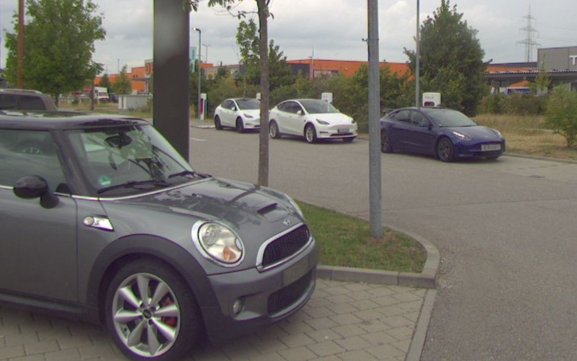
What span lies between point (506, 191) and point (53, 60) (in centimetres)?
1239

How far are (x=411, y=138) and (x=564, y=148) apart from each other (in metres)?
4.44

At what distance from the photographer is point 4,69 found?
63.0 ft

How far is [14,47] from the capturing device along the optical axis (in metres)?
18.6

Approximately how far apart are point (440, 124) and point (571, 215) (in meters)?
9.20

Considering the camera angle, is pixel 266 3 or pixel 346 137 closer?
pixel 266 3

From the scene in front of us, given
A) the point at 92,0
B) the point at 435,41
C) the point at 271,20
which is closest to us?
the point at 271,20

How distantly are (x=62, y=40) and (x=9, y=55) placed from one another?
2527 millimetres

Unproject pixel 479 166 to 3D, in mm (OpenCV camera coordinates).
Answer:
(4719, -354, 15722)

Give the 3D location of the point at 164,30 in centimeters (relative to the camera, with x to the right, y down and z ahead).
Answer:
(-174, -202, 870)

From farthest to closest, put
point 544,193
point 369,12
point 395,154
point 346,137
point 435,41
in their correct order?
point 435,41 > point 346,137 > point 395,154 > point 544,193 > point 369,12

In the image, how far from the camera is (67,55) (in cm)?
1739

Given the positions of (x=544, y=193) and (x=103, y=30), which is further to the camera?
(x=103, y=30)

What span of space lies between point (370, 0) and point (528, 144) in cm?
1496

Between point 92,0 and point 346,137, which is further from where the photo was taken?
point 346,137

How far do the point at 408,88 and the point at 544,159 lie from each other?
9817mm

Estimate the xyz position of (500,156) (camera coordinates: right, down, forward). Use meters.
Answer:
(5.99, -0.66, 17.95)

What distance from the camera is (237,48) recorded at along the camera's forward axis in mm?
36301

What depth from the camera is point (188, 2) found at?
8.65 meters

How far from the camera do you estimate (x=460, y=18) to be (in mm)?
28105

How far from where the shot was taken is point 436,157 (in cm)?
1773

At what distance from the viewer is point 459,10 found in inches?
1139

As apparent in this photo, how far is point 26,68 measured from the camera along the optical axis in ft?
57.1
